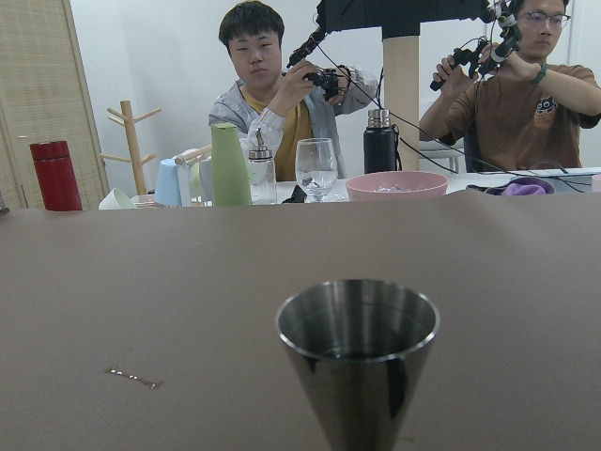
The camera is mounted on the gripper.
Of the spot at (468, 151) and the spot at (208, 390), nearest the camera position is the spot at (208, 390).
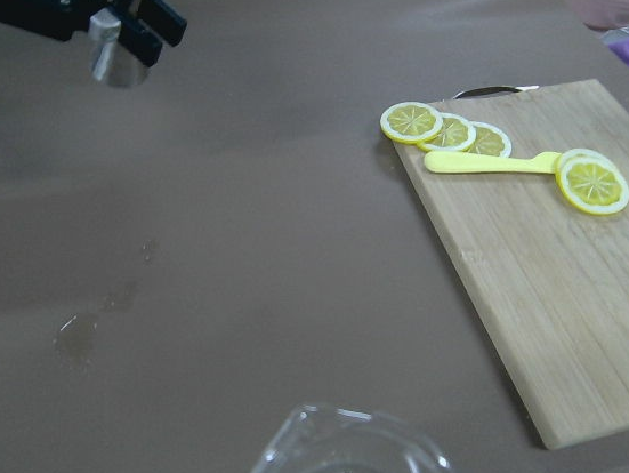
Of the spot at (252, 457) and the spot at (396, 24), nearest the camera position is the spot at (252, 457).
